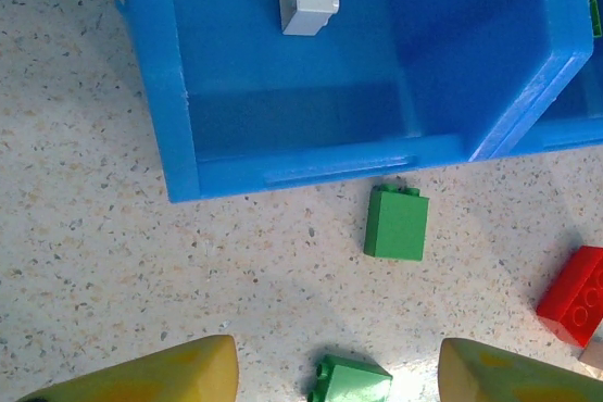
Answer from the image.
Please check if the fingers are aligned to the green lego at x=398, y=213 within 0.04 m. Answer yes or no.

No.

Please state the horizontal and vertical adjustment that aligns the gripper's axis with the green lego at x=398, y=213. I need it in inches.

It's 1.4 in to the right and 1.7 in down.

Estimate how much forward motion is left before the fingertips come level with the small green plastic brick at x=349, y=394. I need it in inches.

About 3.7 in.

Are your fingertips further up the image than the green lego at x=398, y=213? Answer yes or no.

No.

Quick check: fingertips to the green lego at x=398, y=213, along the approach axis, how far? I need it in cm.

Estimated 14.9 cm.

